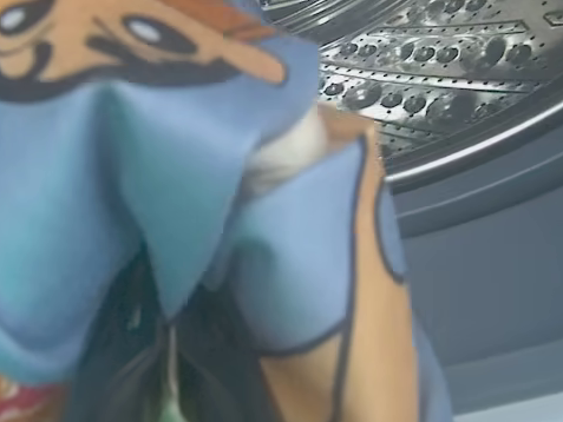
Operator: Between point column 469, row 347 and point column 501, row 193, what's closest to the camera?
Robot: point column 469, row 347
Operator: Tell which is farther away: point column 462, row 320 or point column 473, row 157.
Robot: point column 473, row 157
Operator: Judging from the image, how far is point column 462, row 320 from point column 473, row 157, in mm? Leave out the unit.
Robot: 60
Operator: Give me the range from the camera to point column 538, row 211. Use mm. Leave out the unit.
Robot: 180
